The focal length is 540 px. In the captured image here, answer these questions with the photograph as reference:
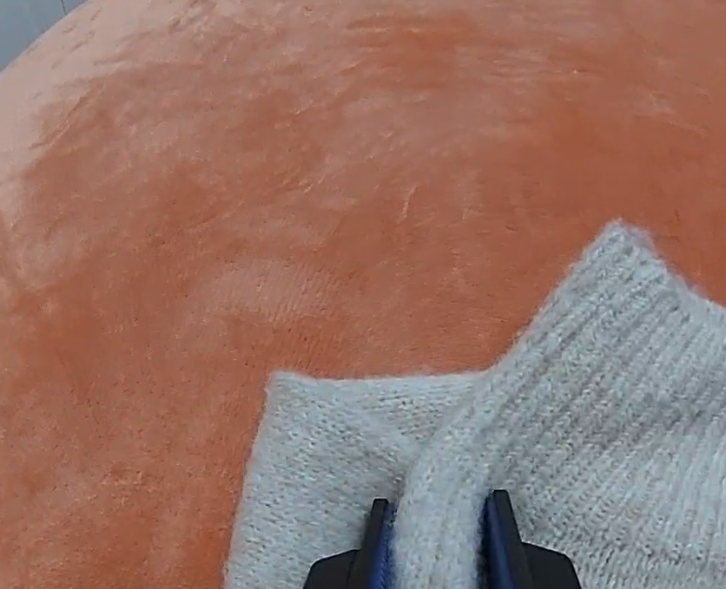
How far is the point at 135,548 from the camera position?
0.114 meters

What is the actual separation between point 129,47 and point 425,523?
1.012ft

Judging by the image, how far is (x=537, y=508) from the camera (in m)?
0.108

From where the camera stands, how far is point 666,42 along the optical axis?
0.278 metres

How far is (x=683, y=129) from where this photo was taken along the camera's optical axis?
0.711 feet

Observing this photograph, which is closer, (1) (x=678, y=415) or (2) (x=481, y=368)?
(1) (x=678, y=415)

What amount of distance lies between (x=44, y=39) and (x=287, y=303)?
1.145 ft

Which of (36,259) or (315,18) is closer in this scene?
(36,259)

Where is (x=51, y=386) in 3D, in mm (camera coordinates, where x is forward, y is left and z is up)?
(144, 97, -24)

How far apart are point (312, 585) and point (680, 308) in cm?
12.2

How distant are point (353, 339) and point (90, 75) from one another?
24.1 centimetres

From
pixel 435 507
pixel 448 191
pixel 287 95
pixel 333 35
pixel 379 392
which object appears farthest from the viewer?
pixel 333 35

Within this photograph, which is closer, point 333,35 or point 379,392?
point 379,392

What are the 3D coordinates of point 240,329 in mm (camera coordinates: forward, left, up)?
(153, 36, -9)

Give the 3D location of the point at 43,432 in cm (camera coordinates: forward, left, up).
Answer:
(13.5, 9.6, -3.6)

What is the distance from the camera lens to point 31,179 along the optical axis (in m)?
0.209

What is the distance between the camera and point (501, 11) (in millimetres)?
287

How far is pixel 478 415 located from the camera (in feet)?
0.390

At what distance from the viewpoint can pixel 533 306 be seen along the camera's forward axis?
0.155 meters

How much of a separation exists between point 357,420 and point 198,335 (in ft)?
0.188

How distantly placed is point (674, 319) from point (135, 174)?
19.9 cm

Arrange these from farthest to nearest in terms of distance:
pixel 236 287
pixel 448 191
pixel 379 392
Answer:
1. pixel 448 191
2. pixel 236 287
3. pixel 379 392

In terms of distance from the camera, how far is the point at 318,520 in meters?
0.111
